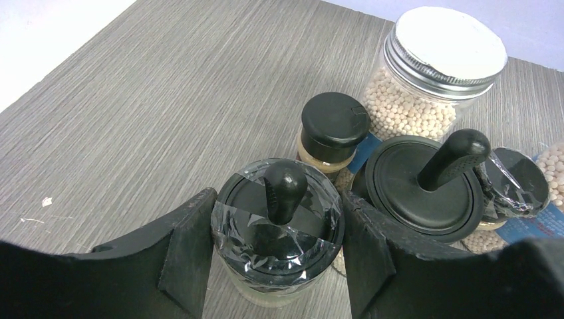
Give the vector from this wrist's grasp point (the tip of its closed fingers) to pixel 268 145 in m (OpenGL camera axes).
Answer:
(-0.011, 0.034, -0.131)

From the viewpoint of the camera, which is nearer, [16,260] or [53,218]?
[16,260]

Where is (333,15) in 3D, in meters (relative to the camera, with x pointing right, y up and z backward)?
(0.072, 0.203, -0.398)

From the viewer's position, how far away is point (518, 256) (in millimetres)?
39

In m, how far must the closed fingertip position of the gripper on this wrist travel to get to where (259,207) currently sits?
0.02

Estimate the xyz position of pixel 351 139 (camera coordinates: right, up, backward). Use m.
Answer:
(0.039, 0.012, -0.163)

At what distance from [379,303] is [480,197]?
9.7cm

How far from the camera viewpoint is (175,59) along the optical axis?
331 millimetres

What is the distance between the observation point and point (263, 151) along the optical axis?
0.906ft

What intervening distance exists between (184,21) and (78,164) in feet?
0.73

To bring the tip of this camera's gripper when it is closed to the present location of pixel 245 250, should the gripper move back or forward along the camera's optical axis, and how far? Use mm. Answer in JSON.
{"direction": "back", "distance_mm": 26}

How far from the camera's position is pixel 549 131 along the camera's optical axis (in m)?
0.32

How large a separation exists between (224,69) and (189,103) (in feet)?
0.20

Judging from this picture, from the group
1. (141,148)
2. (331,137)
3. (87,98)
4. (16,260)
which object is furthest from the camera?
(87,98)

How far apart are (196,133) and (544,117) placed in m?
0.39

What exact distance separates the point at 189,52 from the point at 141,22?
3.40 inches

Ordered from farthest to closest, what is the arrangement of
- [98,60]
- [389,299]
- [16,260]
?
[98,60] > [389,299] > [16,260]

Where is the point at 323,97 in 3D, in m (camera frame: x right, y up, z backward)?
(0.026, 0.040, -0.178)

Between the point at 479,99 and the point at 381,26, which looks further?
the point at 381,26

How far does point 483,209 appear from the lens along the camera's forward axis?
141 millimetres

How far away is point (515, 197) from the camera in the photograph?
14.9cm

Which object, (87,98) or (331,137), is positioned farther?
(87,98)

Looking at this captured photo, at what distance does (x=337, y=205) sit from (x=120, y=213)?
18.9 centimetres

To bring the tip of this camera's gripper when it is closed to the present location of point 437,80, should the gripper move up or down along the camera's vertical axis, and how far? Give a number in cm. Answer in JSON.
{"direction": "up", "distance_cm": 5.6}

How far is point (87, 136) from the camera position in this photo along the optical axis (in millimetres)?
270

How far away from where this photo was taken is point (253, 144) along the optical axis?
0.28 meters

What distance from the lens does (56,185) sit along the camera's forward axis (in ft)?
0.80
